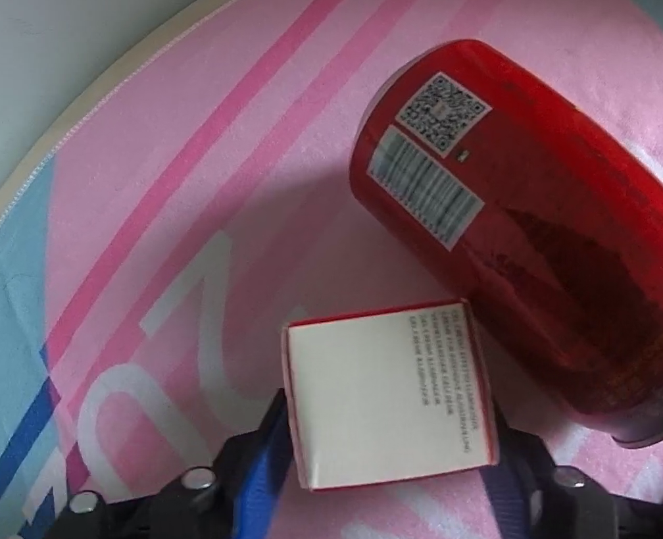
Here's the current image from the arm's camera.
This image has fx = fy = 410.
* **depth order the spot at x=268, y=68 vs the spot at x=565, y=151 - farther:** The spot at x=268, y=68
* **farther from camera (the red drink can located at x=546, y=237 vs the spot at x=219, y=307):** The spot at x=219, y=307
